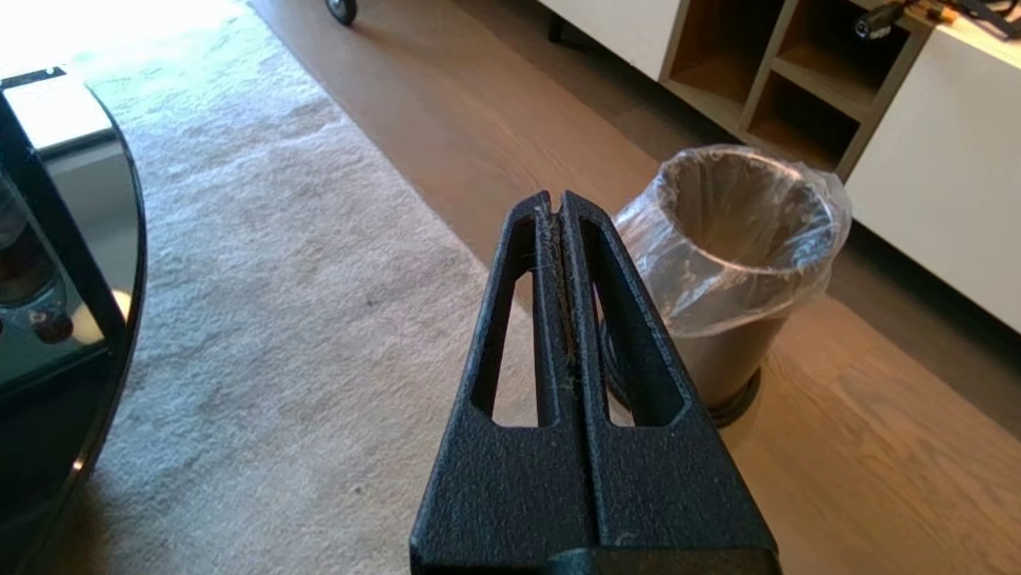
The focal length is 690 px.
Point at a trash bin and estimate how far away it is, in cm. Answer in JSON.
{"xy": [736, 224], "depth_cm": 84.9}
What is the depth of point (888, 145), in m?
0.947
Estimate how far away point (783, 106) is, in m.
1.179
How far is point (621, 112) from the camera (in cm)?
140.6
